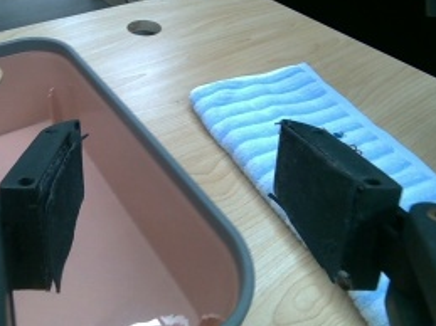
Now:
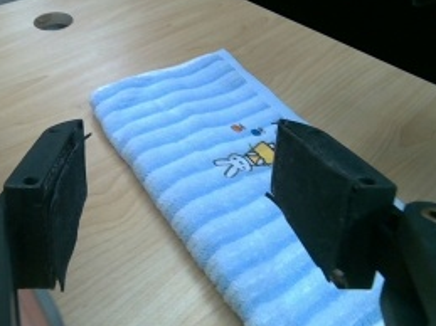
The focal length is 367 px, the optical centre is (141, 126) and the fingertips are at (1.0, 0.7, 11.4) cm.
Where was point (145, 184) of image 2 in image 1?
[246, 168]
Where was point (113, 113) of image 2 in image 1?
[212, 109]
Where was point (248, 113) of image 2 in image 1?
[330, 119]
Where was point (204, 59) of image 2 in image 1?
[288, 70]
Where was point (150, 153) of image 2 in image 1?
[249, 143]
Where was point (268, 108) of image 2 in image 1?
[347, 116]
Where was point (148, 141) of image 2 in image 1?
[246, 134]
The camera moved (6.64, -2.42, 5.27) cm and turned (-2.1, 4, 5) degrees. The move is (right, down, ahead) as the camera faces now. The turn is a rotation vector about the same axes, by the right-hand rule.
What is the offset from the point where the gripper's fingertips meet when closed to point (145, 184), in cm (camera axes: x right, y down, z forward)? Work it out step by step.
In image 1: (246, 168)
Lens distortion: small
Without the rotation = (246, 168) rotated by (2.1, -4, -5) degrees = (221, 146)
Shift in x = 221 - 145 = 76 px
Pixels from centre = 221 - 141 = 80 px
Depth = (focal length · move right - pixels from centre · move ahead) / shift = (367 · 6.64 - 80 · 5.27) / 76 = (2436.88 - 421.6) / 76 = 2015.28 / 76 = 26.5 cm
Right of the camera = (x - centre x) · depth / focal length = (145 - 141) · 26.5 / 367 = 0.3 cm
Down from the camera = (y - centre y) · depth / focal length = (184 - 126) · 26.5 / 367 = 4.2 cm
From the fingertips = (right, down, depth) - fingertips = (0.3, 4.2, 26.5) - (1.0, 0.7, 11.4) = (-0.7, 3.5, 15.1) cm
Between the fingers? no
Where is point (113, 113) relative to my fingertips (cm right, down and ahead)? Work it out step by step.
In image 1: (212, 109)
Lens distortion: small
Without the rotation = (212, 109) rotated by (2.1, -4, -5) degrees = (184, 91)
Shift in x = 184 - 113 = 71 px
Pixels from centre = 184 - 141 = 43 px
Depth = (focal length · move right - pixels from centre · move ahead) / shift = (367 · 6.64 - 43 · 5.27) / 71 = (2436.88 - 226.61) / 71 = 2210.27 / 71 = 31.1 cm
Right of the camera = (x - centre x) · depth / focal length = (113 - 141) · 31.1 / 367 = -2.4 cm
Down from the camera = (y - centre y) · depth / focal length = (113 - 126) · 31.1 / 367 = -1.1 cm
From the fingertips = (right, down, depth) - fingertips = (-2.4, -1.1, 31.1) - (1.0, 0.7, 11.4) = (-3.4, -1.8, 19.7) cm
Between the fingers? no
